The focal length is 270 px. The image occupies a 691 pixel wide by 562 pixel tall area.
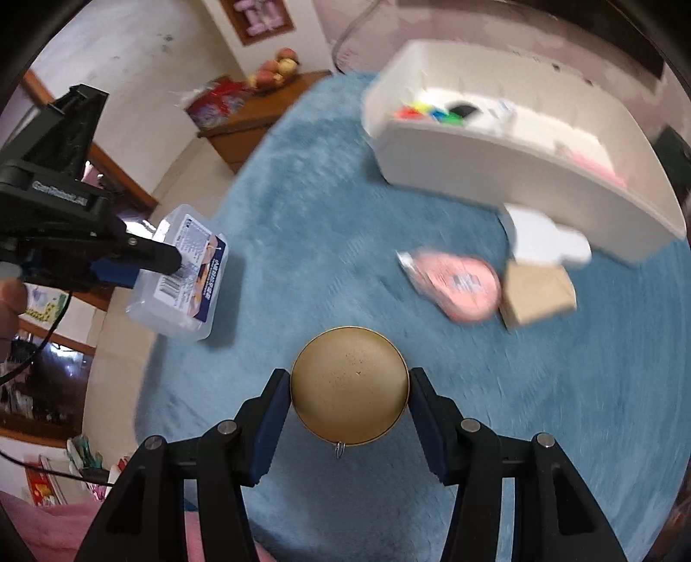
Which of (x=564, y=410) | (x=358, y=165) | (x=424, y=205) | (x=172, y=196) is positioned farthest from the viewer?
(x=172, y=196)

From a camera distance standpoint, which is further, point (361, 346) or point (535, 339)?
point (535, 339)

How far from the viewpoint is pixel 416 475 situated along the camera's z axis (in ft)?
0.490

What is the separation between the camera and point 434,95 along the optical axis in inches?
10.83

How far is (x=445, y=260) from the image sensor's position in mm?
180

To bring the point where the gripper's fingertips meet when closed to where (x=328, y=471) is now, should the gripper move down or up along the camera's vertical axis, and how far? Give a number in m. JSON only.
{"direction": "down", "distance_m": 0.081}

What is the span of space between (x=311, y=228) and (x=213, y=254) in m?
0.092

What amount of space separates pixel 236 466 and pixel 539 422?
18.7 centimetres

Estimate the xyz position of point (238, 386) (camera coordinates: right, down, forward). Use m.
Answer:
(-0.091, 0.066, 0.199)

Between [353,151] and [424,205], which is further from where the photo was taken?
[353,151]

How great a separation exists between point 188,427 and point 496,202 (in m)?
0.339

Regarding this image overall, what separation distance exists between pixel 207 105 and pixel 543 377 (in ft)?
3.808

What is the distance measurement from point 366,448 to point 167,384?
20.2 centimetres

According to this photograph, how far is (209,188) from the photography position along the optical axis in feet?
4.510

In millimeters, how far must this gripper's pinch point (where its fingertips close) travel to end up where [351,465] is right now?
80

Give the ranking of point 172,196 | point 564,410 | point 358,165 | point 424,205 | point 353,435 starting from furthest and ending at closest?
point 172,196, point 358,165, point 424,205, point 564,410, point 353,435

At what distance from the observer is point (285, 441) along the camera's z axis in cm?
17.6

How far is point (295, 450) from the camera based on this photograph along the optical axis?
172 mm

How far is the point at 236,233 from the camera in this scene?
0.841 feet

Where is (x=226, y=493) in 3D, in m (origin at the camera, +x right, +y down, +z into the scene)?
(-0.030, 0.046, 0.048)

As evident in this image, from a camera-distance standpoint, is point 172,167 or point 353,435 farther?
point 172,167

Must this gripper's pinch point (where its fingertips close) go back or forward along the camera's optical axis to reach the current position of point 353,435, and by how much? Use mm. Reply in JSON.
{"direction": "back", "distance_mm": 25}

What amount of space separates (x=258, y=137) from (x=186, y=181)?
1.111 m

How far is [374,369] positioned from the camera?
0.358 feet

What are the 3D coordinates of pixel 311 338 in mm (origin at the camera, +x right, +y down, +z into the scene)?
(-29, 24, 199)

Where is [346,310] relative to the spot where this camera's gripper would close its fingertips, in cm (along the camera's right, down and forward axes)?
(-0.3, -3.3, 7.1)

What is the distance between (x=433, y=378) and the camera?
0.170 metres
